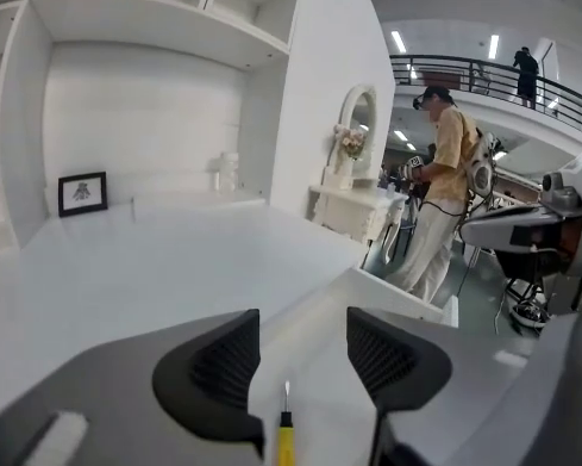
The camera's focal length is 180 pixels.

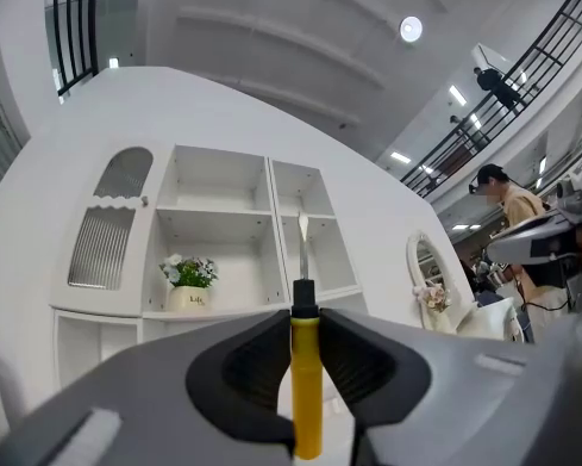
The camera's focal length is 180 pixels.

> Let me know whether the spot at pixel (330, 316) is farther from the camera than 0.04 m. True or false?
True.
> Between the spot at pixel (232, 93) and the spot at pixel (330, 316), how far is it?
roughly 2.085 m
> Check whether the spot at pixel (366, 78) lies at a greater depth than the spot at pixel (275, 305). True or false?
True.
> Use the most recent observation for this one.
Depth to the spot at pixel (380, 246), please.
Close to 1.151 m.
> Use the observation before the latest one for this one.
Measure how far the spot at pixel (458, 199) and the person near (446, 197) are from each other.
approx 0.074 m
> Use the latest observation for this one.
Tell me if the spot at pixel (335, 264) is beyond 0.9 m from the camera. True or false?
False.
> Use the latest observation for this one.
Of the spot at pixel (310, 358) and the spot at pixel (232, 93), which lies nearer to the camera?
The spot at pixel (310, 358), I think.
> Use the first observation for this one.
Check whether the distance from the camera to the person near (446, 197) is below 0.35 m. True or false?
False.
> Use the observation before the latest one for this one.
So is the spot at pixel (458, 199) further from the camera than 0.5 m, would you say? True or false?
True.
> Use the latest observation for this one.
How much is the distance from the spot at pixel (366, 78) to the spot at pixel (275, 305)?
5.850 m or so.
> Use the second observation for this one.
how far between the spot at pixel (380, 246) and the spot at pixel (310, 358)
Roughly 1.214 m.
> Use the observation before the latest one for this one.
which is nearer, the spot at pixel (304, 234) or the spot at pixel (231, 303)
Pretty sure it's the spot at pixel (231, 303).
